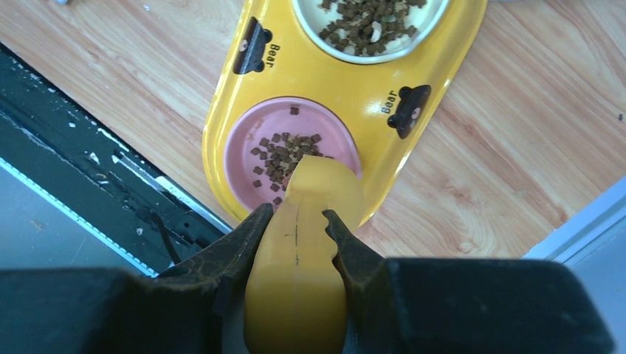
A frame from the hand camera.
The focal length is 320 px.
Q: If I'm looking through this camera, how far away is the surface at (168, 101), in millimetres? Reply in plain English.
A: From the lens, the surface at (168, 101) is about 346mm away.
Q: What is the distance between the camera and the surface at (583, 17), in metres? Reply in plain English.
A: The range from the camera to the surface at (583, 17) is 0.280m.
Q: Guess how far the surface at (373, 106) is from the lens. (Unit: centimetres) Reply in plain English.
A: The surface at (373, 106) sits 28.0cm from the camera.
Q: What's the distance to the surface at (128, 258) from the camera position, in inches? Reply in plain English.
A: The surface at (128, 258) sits 15.9in from the camera.
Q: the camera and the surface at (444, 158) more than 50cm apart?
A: no
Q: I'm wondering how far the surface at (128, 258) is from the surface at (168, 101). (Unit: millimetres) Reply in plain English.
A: The surface at (168, 101) and the surface at (128, 258) are 212mm apart.
